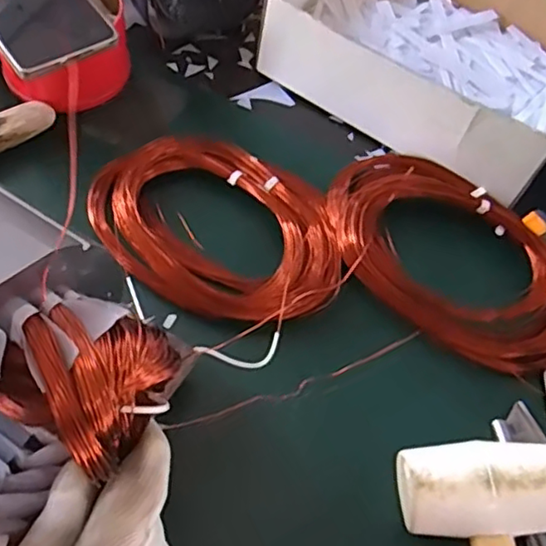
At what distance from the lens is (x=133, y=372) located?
20.5 centimetres

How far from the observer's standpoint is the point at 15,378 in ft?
0.71

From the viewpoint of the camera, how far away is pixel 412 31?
52.3 cm

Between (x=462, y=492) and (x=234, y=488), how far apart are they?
125mm

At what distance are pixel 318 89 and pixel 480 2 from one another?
184 mm

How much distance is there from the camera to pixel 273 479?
1.216 ft

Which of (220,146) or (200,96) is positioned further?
(200,96)

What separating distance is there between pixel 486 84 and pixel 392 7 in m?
0.11

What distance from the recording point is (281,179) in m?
0.45

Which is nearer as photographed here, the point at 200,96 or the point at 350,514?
the point at 350,514

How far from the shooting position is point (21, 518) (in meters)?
0.26

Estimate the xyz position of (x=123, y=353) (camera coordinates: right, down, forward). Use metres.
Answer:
(-0.051, 0.027, 0.207)

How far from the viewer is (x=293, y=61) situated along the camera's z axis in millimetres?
503

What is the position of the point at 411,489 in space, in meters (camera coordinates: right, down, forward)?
(0.069, 0.108, 0.327)

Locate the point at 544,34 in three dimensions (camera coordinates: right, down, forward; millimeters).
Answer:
(234, -207, 544)

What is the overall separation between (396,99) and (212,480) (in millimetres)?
293

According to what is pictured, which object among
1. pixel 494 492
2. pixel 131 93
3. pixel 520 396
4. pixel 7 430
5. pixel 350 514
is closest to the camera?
pixel 7 430

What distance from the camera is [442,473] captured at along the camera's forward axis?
1.069ft

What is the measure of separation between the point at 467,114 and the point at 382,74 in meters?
0.07

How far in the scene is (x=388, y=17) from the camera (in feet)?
1.73

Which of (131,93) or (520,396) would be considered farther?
(131,93)

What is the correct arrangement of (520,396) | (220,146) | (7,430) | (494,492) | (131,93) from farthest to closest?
1. (131,93)
2. (220,146)
3. (520,396)
4. (494,492)
5. (7,430)

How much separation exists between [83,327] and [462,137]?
336 millimetres
